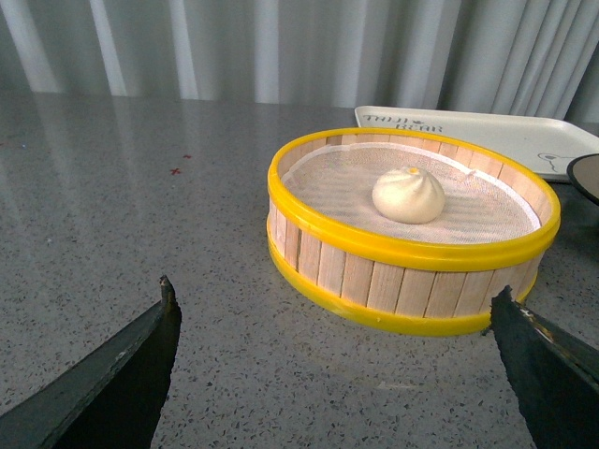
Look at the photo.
The distance from the camera to the spot at (487,240) comes out to 281 mm.
The spot at (16,94) is at a depth of 723 mm.
The distance between the lens and the spot at (290,123) is 629 mm.
The depth at the spot at (301,153) is 347 mm.
The z-distance from the camera to the spot at (379,302) is 227 mm.
The depth at the spot at (361,60) is 663 mm.
The spot at (92,55) is at a depth of 699 mm.
